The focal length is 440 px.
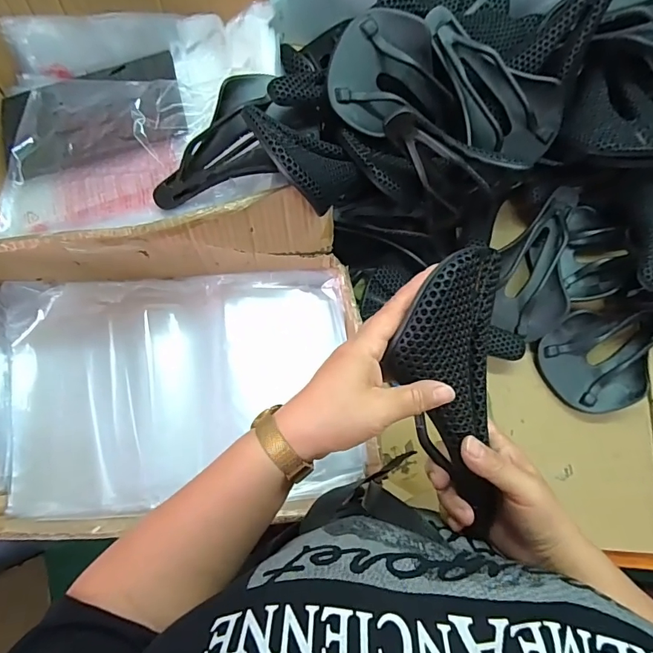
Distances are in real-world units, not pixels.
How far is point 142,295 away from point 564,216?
57.5cm

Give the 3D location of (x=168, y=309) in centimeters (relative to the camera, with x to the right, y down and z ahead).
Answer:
(-20.3, -2.2, 55.6)

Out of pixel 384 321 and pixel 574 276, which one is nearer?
pixel 384 321

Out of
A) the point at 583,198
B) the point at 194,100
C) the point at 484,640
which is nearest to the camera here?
the point at 484,640

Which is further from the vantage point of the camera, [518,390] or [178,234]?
[518,390]

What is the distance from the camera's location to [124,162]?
1.909ft

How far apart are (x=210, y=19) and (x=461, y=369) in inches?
22.54

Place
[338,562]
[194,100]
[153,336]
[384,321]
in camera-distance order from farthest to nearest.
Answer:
1. [194,100]
2. [153,336]
3. [384,321]
4. [338,562]

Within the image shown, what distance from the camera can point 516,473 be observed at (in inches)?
13.25

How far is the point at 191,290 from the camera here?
0.561 meters

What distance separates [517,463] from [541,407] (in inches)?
11.80

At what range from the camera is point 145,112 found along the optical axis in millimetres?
568

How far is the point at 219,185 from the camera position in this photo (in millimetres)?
557

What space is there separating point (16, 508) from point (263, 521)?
14.58 inches

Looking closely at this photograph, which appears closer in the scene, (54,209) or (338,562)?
(338,562)

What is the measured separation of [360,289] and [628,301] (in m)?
0.372

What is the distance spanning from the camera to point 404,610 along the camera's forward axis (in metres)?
0.209

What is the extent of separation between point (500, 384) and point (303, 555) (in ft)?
1.536

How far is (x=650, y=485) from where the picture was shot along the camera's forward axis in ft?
2.038

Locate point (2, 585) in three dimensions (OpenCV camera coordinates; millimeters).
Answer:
(-749, 599, 979)

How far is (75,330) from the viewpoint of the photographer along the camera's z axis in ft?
1.755

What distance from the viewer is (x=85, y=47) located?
574 millimetres

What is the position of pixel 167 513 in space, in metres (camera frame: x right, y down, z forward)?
(-0.109, 0.127, 0.295)
